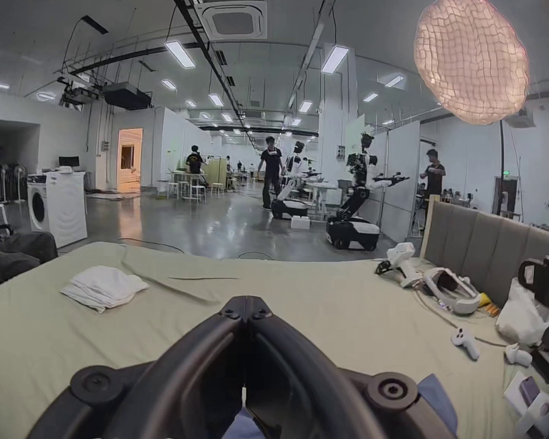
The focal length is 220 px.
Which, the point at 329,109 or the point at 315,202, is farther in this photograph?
the point at 329,109

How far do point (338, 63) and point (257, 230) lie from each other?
388.3 centimetres

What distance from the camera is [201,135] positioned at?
646.0 cm

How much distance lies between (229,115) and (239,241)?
568.9 centimetres

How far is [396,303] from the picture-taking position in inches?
27.11

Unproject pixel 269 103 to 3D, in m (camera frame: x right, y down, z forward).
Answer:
(-0.110, -4.135, 6.911)

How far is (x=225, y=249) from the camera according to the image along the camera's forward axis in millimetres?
2400

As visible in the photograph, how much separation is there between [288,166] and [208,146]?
3745 millimetres

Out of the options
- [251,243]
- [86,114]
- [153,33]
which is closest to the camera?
[251,243]

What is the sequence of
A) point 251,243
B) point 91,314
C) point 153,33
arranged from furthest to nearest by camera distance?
1. point 153,33
2. point 251,243
3. point 91,314

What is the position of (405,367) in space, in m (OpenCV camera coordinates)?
(0.339, 0.369, 0.393)

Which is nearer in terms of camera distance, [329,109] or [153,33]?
[153,33]

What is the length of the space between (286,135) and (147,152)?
15.198 feet

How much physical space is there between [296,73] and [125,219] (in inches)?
252.46

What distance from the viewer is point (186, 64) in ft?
12.104

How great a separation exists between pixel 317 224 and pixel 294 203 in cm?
60.1

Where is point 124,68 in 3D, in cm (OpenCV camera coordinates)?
(-448.5, -467.1, 435.3)

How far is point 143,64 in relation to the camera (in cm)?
455.6

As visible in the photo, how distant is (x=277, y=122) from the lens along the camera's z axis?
22.610ft

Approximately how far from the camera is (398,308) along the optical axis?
65.2cm

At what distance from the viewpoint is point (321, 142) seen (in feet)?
18.689

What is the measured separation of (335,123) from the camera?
557.7cm
